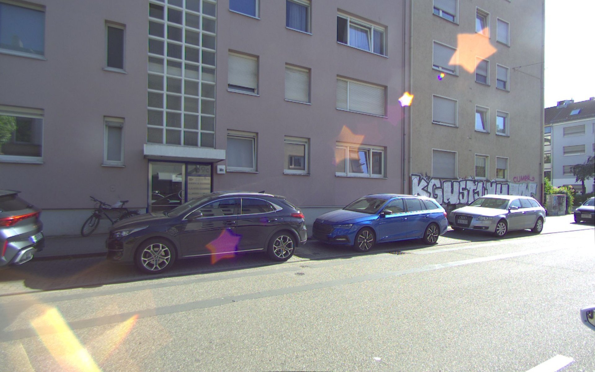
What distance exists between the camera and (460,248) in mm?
8534

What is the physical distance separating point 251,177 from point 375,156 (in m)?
7.94

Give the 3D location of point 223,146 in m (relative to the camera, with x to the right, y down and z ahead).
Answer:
(-2.68, -1.42, 10.79)

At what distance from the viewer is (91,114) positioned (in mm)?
8882

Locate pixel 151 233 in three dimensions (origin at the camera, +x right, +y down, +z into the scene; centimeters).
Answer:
(-281, 83, 579)

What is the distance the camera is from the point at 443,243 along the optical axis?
9456 mm

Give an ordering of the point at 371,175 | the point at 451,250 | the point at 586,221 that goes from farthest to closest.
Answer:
the point at 586,221 > the point at 371,175 > the point at 451,250

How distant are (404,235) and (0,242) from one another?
8.77 metres

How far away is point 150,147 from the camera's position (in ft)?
28.4

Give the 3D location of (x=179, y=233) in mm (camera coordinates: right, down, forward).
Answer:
(-2388, 859, 6054)

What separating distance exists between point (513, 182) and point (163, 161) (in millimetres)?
20845

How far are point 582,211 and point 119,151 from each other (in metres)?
22.4

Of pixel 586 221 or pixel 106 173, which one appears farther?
pixel 586 221

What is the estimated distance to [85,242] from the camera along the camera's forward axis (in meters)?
7.73

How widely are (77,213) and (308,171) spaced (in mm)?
7743

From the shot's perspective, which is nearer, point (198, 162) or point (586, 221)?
point (198, 162)

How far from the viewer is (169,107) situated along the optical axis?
9932 millimetres

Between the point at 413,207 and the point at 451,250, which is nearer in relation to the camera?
the point at 451,250

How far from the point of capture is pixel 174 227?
603 centimetres

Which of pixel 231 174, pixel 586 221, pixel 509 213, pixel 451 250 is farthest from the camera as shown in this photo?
pixel 586 221

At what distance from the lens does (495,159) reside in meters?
19.1

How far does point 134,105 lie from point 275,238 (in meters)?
6.27

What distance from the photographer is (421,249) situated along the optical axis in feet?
27.4
